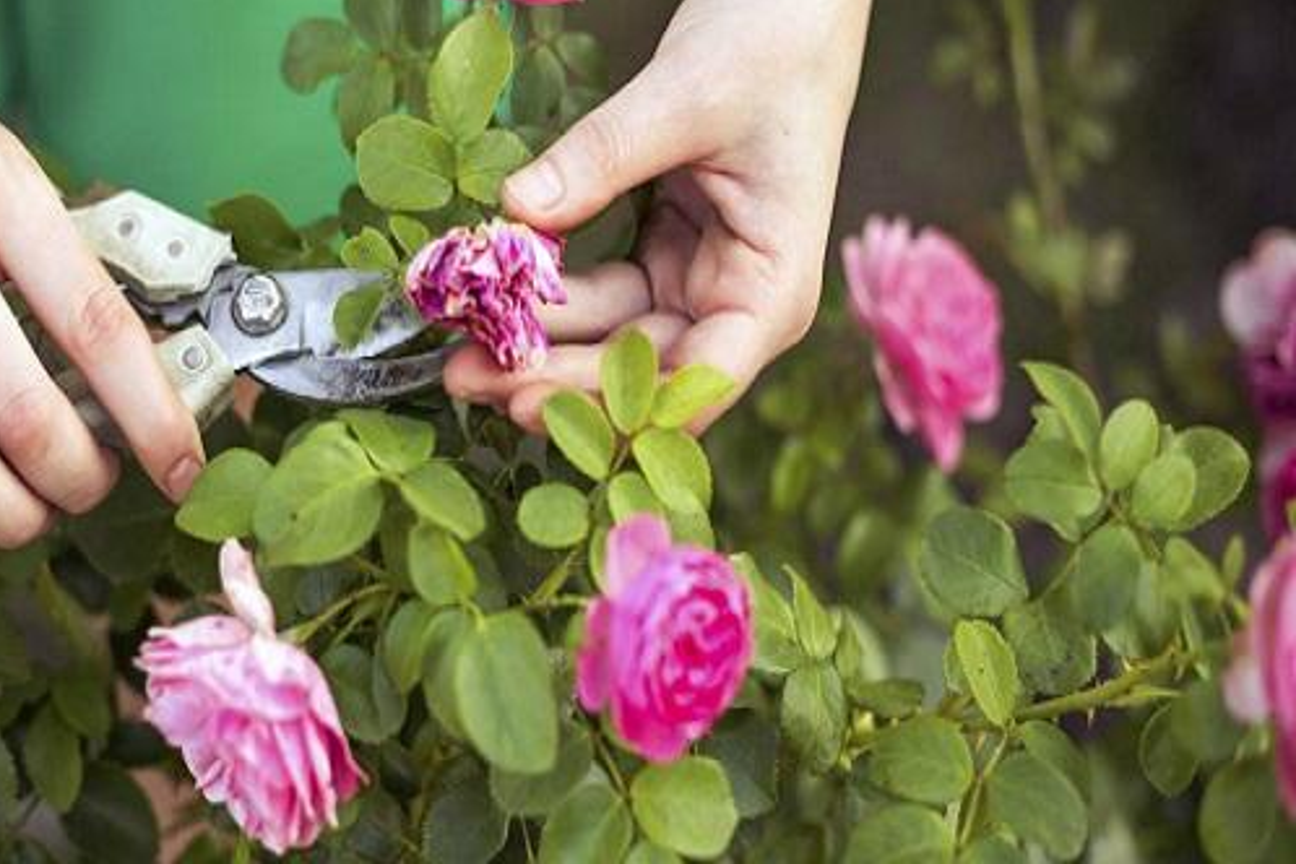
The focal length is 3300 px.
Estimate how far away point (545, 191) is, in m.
0.94
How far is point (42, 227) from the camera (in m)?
0.90
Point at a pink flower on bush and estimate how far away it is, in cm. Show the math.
Pixel: (251, 716)
Endpoints: (222, 547), (310, 841)
Size in the image = √((310 − 222)² + (841 − 547)²) = 307 px
Real size ≈ 7.9 cm
Distance from the camera = focal length × real size ÷ size in the image = 3300 × 7.9 ÷ 307 = 84.9 cm
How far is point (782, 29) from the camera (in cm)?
101.6
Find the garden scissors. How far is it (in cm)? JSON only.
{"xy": [193, 360], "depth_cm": 93.6}
